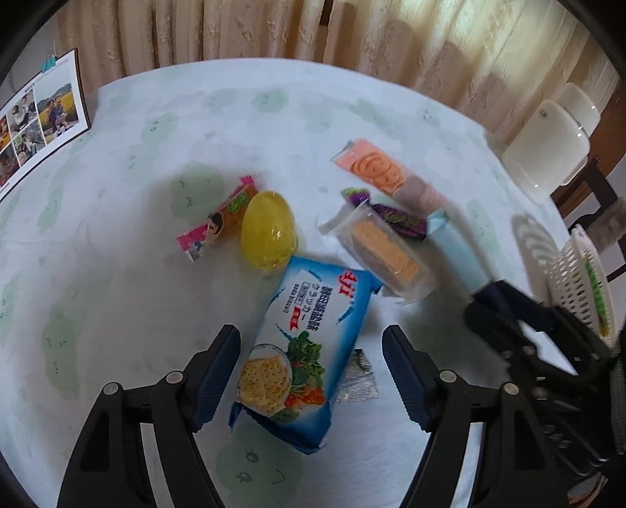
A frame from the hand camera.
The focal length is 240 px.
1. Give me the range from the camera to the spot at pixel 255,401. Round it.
approx. 3 inches
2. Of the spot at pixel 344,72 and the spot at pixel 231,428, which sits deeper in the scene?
the spot at pixel 344,72
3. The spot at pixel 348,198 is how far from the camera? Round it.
approx. 7 inches
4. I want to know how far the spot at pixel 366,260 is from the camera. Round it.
approx. 6 inches
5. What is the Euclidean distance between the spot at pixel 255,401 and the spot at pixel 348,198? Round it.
approx. 6 inches
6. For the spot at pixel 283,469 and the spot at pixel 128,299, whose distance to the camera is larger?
the spot at pixel 128,299
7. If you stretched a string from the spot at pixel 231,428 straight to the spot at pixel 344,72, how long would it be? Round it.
approx. 16 inches
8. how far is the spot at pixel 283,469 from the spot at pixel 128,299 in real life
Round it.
approx. 5 inches
